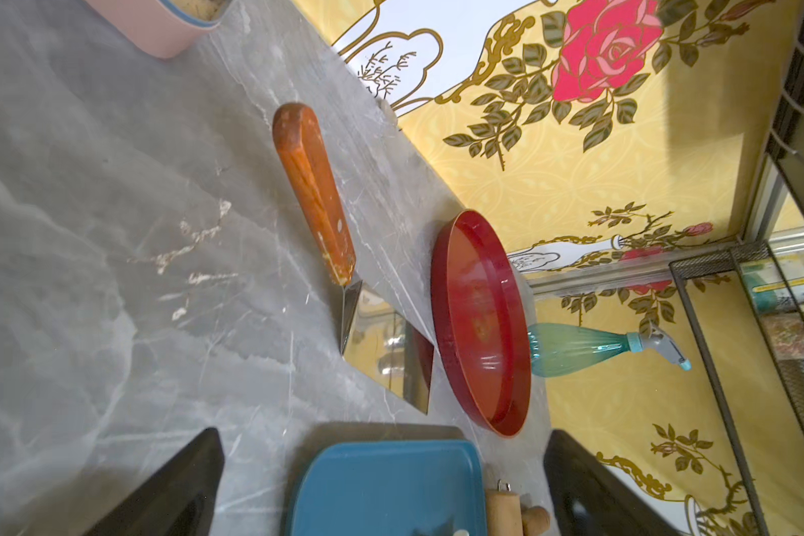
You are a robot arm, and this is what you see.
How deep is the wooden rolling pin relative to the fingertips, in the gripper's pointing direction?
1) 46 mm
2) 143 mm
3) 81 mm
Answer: 2) 143 mm
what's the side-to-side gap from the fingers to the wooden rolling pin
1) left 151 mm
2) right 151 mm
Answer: 2) right 151 mm
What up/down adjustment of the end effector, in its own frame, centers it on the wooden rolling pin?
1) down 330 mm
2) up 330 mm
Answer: 1) down 330 mm
